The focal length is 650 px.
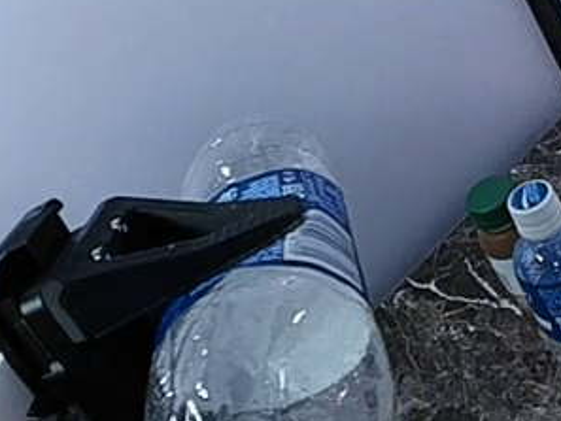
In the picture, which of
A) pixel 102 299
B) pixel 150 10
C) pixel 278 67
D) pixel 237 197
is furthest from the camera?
pixel 278 67

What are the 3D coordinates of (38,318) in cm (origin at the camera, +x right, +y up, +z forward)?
(-7.3, -3.1, 18.4)

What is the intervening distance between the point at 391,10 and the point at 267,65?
0.514ft

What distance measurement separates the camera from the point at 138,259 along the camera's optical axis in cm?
19.0

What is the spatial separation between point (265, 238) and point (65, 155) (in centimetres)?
44.1

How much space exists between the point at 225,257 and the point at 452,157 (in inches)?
24.03

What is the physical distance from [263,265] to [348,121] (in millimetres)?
535

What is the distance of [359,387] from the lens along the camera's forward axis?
145 millimetres

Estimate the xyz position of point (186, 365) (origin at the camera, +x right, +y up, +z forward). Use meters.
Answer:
(-0.023, -0.037, 0.152)

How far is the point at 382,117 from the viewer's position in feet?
2.325

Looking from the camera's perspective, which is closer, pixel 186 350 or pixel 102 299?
pixel 186 350

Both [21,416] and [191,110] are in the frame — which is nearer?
[21,416]

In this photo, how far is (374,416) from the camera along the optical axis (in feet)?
0.464

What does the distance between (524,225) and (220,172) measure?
0.199 metres

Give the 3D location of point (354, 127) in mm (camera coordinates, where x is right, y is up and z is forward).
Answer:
(79, 91, 699)

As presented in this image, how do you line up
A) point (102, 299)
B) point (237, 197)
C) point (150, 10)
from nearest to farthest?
point (102, 299), point (237, 197), point (150, 10)

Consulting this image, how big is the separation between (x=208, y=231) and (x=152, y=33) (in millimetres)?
430

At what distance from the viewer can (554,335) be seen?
0.401 meters

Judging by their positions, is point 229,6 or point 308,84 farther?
point 308,84

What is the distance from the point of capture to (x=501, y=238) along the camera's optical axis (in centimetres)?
44.9

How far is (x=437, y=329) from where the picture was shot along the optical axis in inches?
24.53

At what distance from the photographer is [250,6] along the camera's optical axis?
2.046 ft

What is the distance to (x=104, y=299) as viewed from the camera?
0.604ft
